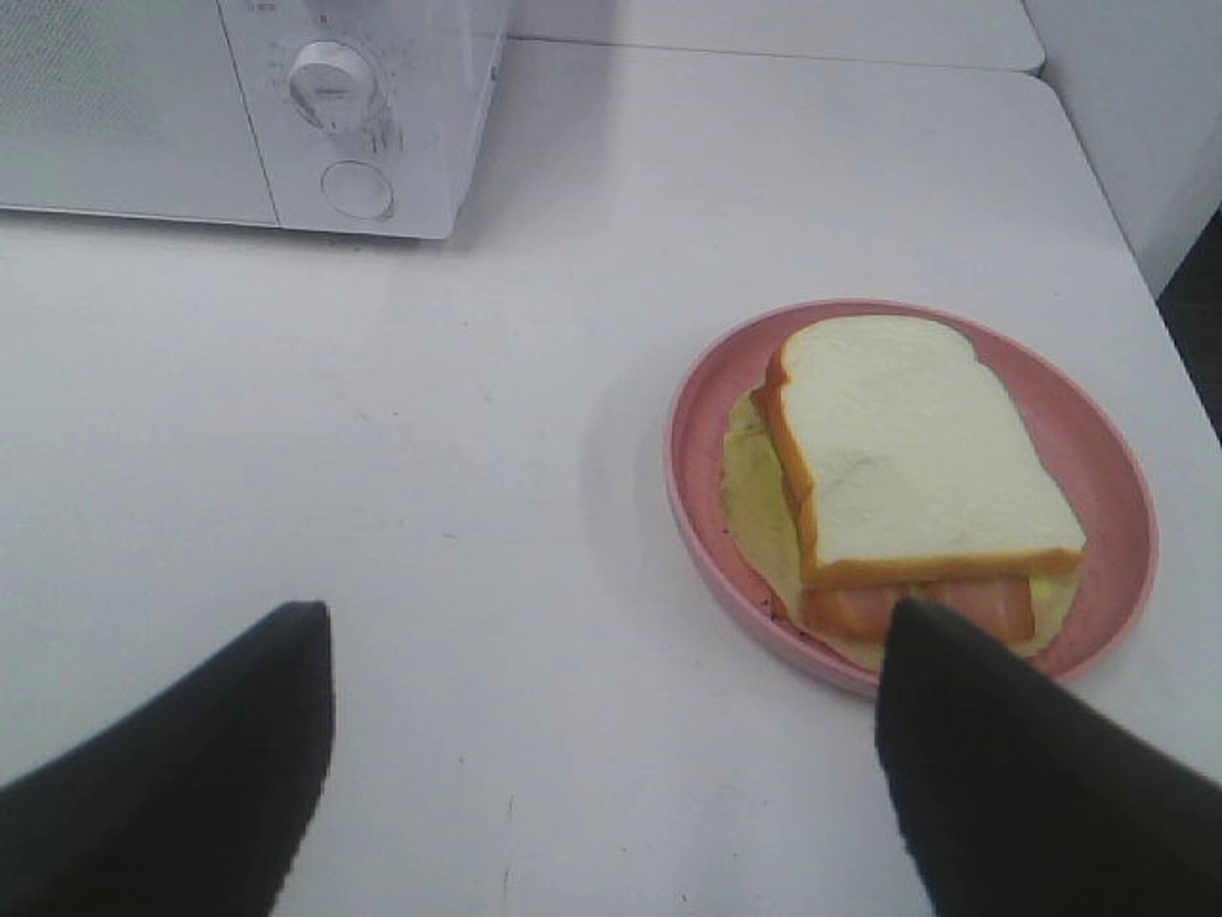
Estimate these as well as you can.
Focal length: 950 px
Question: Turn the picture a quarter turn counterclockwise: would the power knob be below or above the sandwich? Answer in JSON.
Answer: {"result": "below"}

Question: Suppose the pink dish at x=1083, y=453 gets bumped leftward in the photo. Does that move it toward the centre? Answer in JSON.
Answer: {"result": "yes"}

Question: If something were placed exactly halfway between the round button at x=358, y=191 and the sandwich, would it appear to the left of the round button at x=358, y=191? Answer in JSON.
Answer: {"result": "no"}

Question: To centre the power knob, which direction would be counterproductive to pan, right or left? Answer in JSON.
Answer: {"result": "right"}

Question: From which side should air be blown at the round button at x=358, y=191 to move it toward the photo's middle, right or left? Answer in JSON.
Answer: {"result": "left"}

